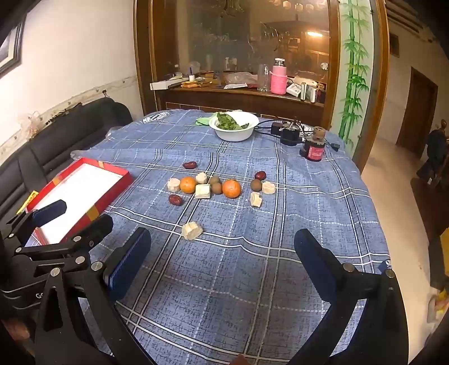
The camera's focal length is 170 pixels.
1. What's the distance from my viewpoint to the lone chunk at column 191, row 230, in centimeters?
23.6
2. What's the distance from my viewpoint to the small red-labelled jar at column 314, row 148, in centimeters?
39.6
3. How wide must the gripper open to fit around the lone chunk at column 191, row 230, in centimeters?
2.7
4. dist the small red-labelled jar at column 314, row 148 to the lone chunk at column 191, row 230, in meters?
0.360
